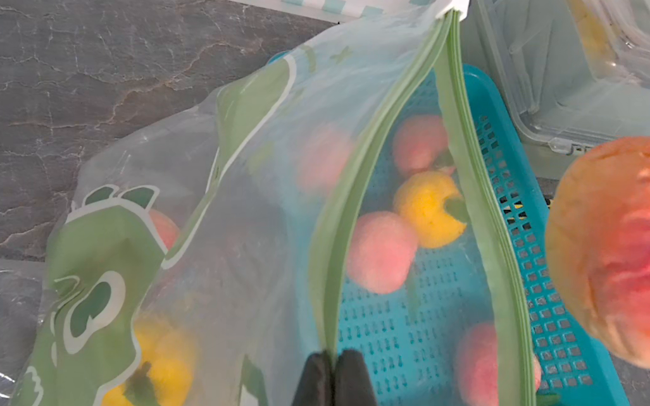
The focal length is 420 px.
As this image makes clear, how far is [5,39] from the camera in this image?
390mm

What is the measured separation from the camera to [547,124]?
1.438 feet

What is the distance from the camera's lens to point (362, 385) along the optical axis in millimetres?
88

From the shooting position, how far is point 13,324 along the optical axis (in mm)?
327

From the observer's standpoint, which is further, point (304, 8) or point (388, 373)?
point (304, 8)

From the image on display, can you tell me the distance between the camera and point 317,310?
0.11 m

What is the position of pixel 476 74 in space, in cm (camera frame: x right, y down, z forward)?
(16.7, -13.4, 45.0)

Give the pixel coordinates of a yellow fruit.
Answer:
(140,389)

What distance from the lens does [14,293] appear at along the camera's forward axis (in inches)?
13.10

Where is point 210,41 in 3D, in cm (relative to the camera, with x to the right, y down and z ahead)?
(-13.1, -17.5, 46.9)

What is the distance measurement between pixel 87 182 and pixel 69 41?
0.493 feet

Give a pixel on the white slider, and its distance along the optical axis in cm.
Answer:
(460, 2), 13.6 cm

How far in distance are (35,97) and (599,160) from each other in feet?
1.44

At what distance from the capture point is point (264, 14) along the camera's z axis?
511mm

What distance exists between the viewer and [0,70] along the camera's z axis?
380 millimetres

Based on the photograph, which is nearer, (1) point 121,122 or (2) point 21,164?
(2) point 21,164

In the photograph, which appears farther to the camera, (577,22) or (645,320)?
(577,22)

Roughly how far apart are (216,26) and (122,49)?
4.21 inches

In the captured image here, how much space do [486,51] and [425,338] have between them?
1.031 feet
